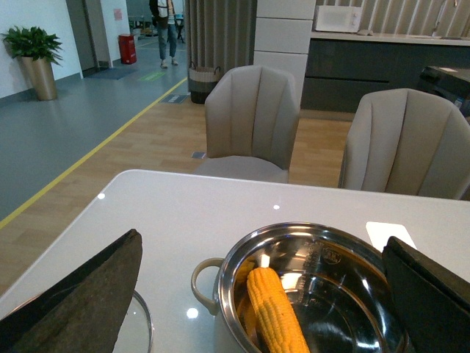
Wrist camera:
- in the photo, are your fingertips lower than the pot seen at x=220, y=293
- no
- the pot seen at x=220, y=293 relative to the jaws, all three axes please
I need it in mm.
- left: 25 mm / down: 220 mm / forward: 156 mm
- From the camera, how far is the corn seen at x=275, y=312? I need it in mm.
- about 357 mm
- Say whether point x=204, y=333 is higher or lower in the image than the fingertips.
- lower
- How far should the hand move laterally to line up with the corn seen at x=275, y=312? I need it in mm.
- right: 42 mm
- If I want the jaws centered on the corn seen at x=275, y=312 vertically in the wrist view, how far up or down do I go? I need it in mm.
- down: 248 mm
